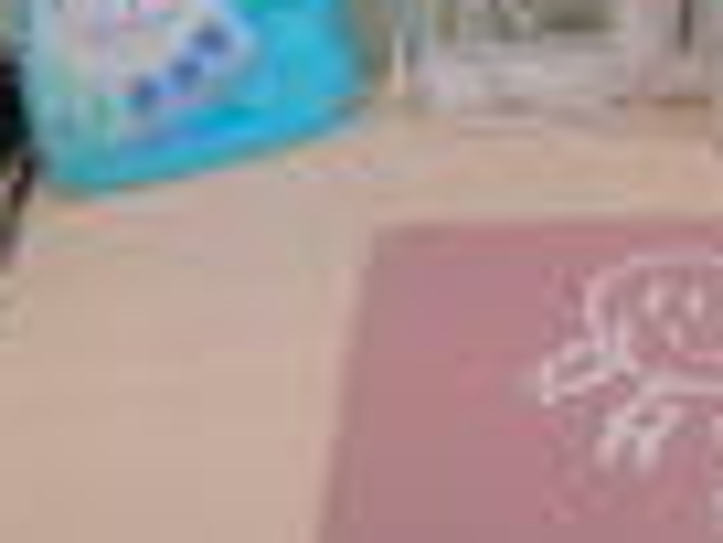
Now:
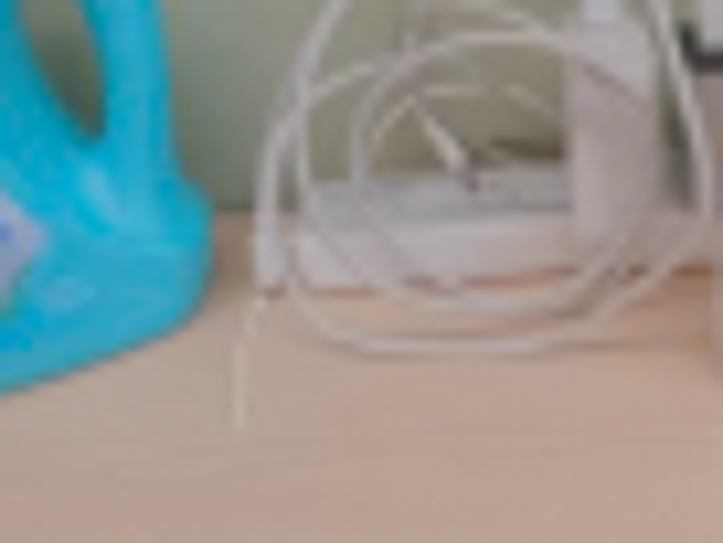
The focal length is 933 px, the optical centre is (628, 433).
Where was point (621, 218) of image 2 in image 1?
[650, 52]
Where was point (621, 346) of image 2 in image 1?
[651, 131]
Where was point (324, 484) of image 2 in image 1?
[476, 192]
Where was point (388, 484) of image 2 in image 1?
[519, 191]
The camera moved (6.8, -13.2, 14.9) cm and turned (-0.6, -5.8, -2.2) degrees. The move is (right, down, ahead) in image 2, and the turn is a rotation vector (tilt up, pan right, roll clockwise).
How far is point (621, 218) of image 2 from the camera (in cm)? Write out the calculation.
In image 1: (650, 52)
Lens distortion: too large to triangulate
Depth ≈ 30.9 cm
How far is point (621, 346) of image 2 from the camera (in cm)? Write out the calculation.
In image 1: (651, 131)
Lens distortion: too large to triangulate
Depth ≈ 32.1 cm
